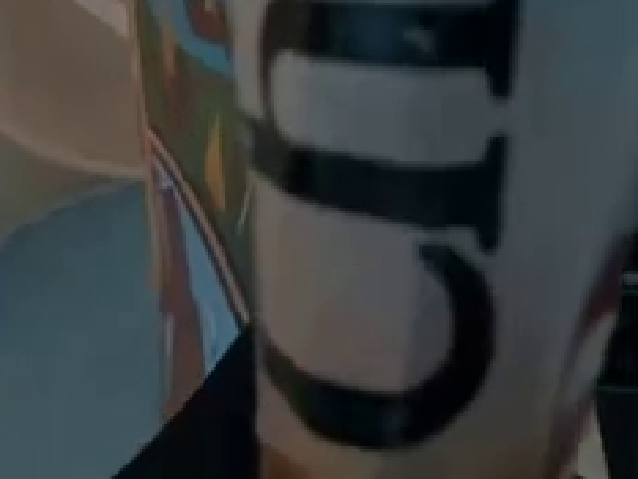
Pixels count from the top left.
Query: So how far away from us is the point at (12, 242) in this picture?
A: 34.7 centimetres
B: 59.8 centimetres
C: 103.2 centimetres
Result: A
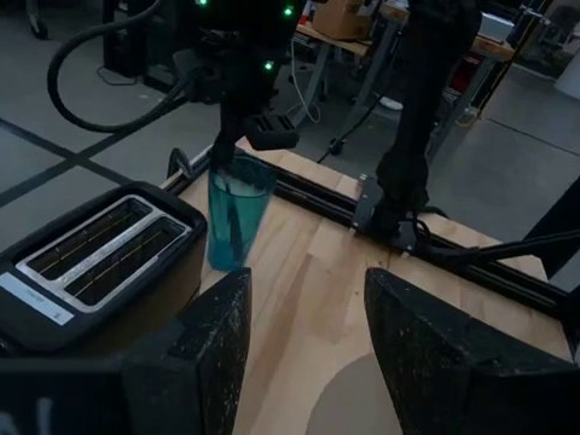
Query: So how far away from us is the point at (508, 175) in this picture?
A: 177.7 centimetres
B: 95.5 centimetres
C: 51.3 centimetres
D: 330.8 centimetres
Result: D
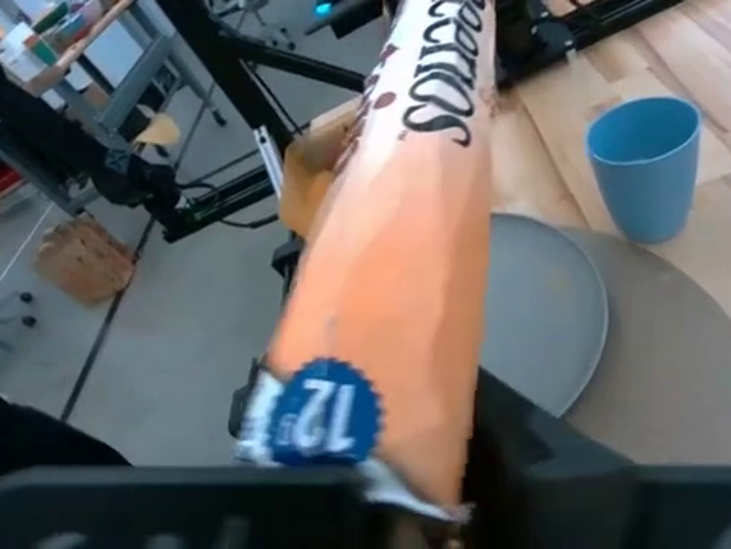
Query: So how far away from us is the point at (430, 383) in this picture?
A: 10.3 centimetres
B: 6.8 centimetres
Result: B
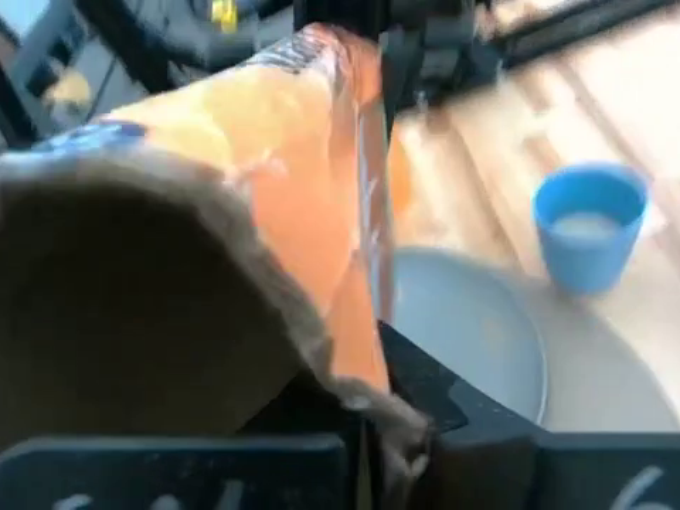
Query: So how far away from us is the point at (468, 135) in this picture?
A: 86.1 centimetres
B: 58.8 centimetres
Result: B
